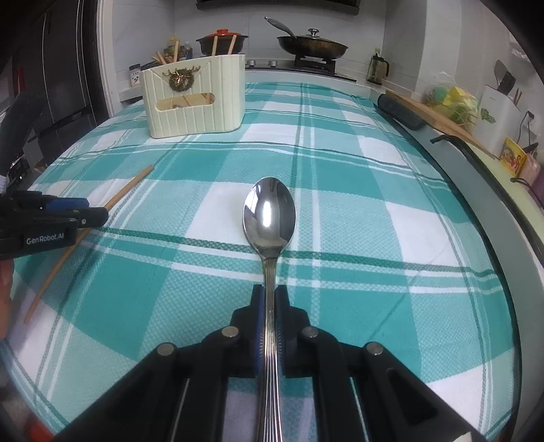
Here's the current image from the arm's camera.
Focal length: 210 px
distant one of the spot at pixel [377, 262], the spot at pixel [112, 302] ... The spot at pixel [377, 262].
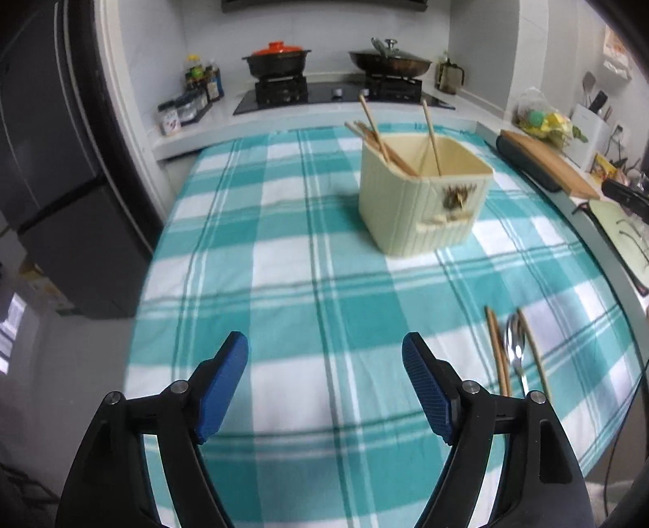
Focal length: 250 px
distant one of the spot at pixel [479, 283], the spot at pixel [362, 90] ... The spot at pixel [362, 90].
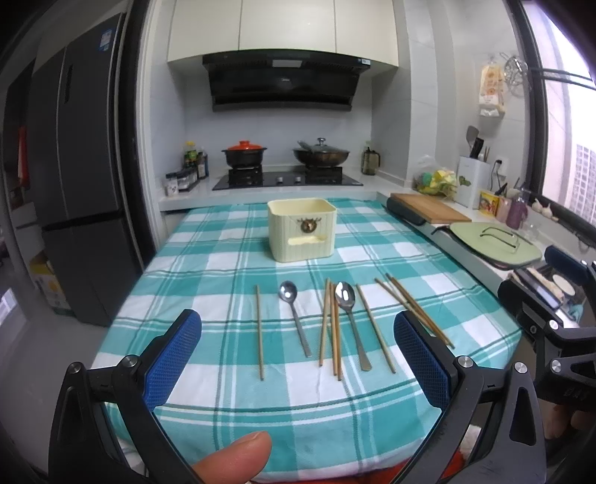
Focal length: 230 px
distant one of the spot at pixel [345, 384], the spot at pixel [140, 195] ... The spot at pixel [140, 195].
